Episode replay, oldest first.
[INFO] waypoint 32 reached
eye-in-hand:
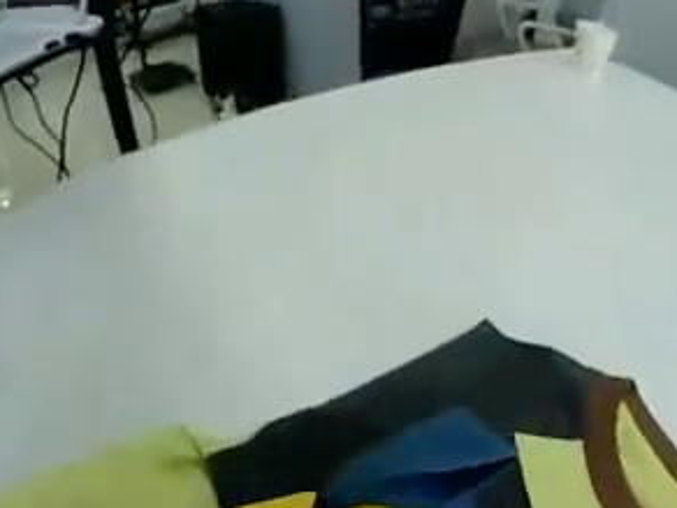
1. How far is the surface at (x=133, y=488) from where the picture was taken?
20 cm
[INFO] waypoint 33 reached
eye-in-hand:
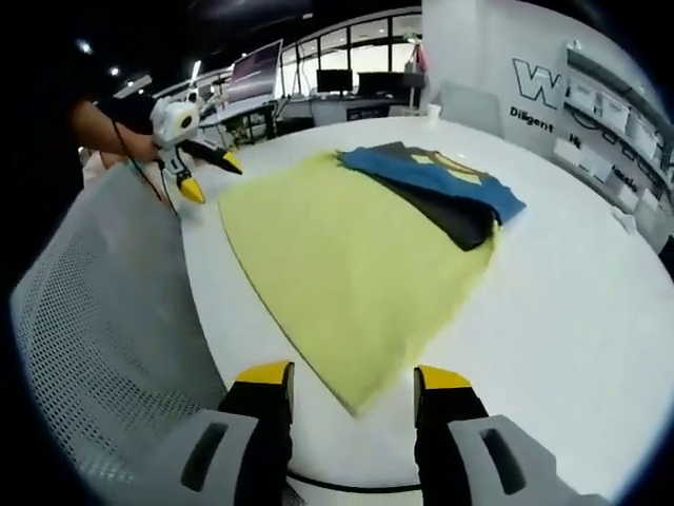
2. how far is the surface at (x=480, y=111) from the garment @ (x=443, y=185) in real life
119 cm
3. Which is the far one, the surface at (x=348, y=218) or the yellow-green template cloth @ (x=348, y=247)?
the surface at (x=348, y=218)
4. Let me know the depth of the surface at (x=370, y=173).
33 cm
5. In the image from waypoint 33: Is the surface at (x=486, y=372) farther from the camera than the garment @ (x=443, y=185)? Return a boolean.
false
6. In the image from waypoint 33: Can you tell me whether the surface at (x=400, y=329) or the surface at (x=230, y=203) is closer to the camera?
the surface at (x=400, y=329)
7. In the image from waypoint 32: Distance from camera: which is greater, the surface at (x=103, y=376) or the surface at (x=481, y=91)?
the surface at (x=481, y=91)
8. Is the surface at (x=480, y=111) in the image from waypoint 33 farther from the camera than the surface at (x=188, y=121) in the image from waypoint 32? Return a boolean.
false
